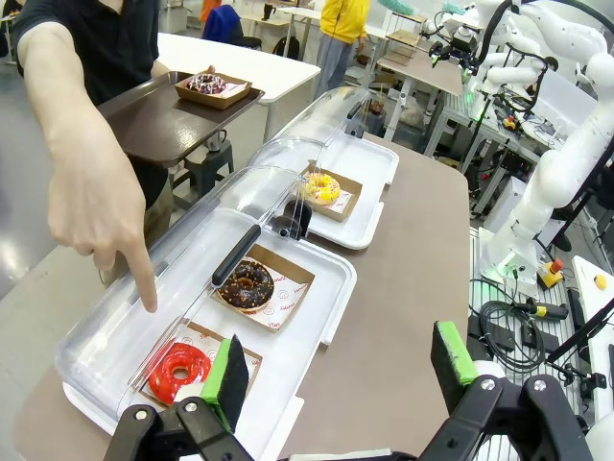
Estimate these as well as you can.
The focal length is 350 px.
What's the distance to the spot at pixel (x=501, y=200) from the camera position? 2288 mm
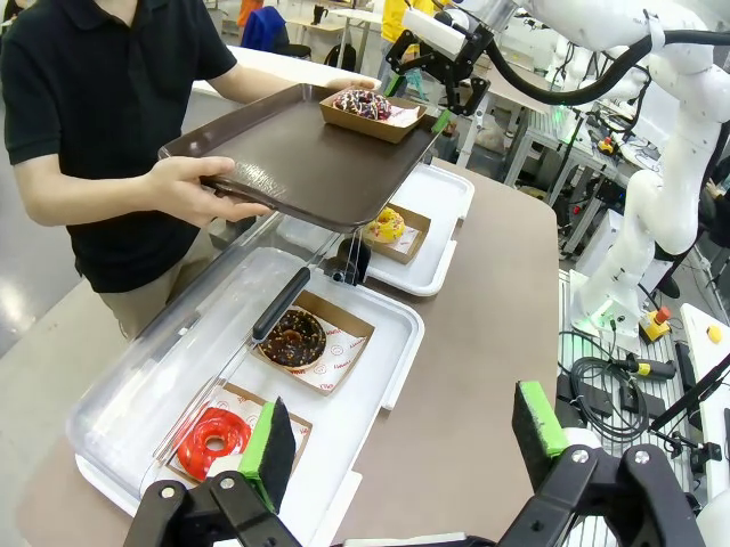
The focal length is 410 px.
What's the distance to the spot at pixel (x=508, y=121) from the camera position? 3142 mm
